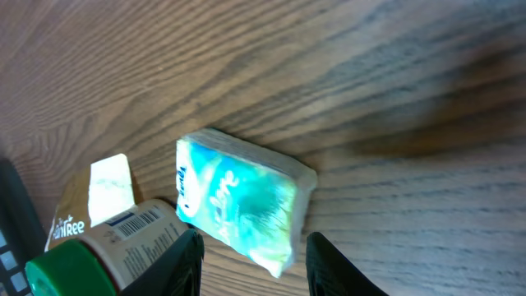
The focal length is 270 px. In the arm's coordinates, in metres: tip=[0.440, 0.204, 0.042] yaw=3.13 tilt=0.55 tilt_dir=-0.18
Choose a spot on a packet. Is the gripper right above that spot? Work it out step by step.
Packet: pixel (245, 185)
Going straight down, the gripper lands at: (287, 215)
Gap right in the image ≈ -0.020 m
Gap up in the image ≈ 0.009 m
Image right, in the arm's axes = (cos(yaw), sin(yaw)) = (cos(3.13), sin(3.13)) = (-1.000, 0.012)
Image up, in the arm's axes = (-sin(yaw), cos(yaw)) = (-0.012, -1.000)
Move = gap right * image right + gap up * image up = -0.020 * (-1.000, 0.012) + 0.009 * (-0.012, -1.000) = (0.020, -0.009) m
Goal = tip + move = (0.440, 0.204) + (0.020, -0.009) = (0.460, 0.195) m
Distance to move = sqrt(0.020^2 + (-0.009)^2) = 0.022 m
Lined up (within 0.02 m)? 0.022 >= 0.02, so no
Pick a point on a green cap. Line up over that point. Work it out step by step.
Green cap: pixel (64, 272)
Going straight down, the gripper lands at: (287, 215)
Gap right in the image ≈ -0.104 m
Gap up in the image ≈ -0.044 m
Image right, in the arm's axes = (cos(yaw), sin(yaw)) = (cos(3.13), sin(3.13)) = (-1.000, 0.012)
Image up, in the arm's axes = (-sin(yaw), cos(yaw)) = (-0.012, -1.000)
Move = gap right * image right + gap up * image up = -0.104 * (-1.000, 0.012) + (-0.044) * (-0.012, -1.000) = (0.105, 0.043) m
Goal = tip + move = (0.440, 0.204) + (0.105, 0.043) = (0.545, 0.247) m
Distance to move = sqrt(0.105^2 + 0.043^2) = 0.113 m
Lined up already (within 0.02 m)? 0.113 >= 0.02, so no
